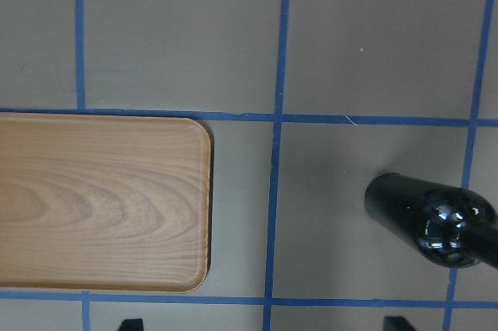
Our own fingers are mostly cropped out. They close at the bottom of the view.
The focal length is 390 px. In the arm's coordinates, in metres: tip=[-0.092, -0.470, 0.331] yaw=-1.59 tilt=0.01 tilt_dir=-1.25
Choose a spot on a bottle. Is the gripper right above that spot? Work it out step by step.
Bottle: pixel (448, 221)
Where the gripper would land: (240, 202)
Gap right in the image ~ 0.174 m
Gap up in the image ~ 0.005 m (measured parallel to the ground, though from here the point appears below the landing spot)
Image right, in the arm's axes = (cos(yaw), sin(yaw)) = (cos(-1.59), sin(-1.59)) = (-0.019, -1.000)
Image up, in the arm's axes = (-sin(yaw), cos(yaw)) = (1.000, -0.019)
Move = gap right * image right + gap up * image up = 0.174 * (-0.019, -1.000) + 0.005 * (1.000, -0.019) = (0.002, -0.174) m
Goal = tip + move = (-0.092, -0.470) + (0.002, -0.174) = (-0.090, -0.644) m
Length of the move = sqrt(0.002**2 + (-0.174)**2) = 0.174 m
Lined up (within 0.02 m)? 0.174 >= 0.02, so no
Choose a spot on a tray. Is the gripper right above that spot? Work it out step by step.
Tray: pixel (80, 202)
Where the gripper would land: (240, 202)
Gap right in the image ~ -0.204 m
Gap up in the image ~ 0.005 m
Image right, in the arm's axes = (cos(yaw), sin(yaw)) = (cos(-1.59), sin(-1.59)) = (-0.019, -1.000)
Image up, in the arm's axes = (-sin(yaw), cos(yaw)) = (1.000, -0.019)
Move = gap right * image right + gap up * image up = -0.204 * (-0.019, -1.000) + 0.005 * (1.000, -0.019) = (0.009, 0.204) m
Goal = tip + move = (-0.092, -0.470) + (0.009, 0.204) = (-0.083, -0.266) m
Length of the move = sqrt(0.009**2 + 0.204**2) = 0.204 m
Lined up (within 0.02 m)? 0.204 >= 0.02, so no
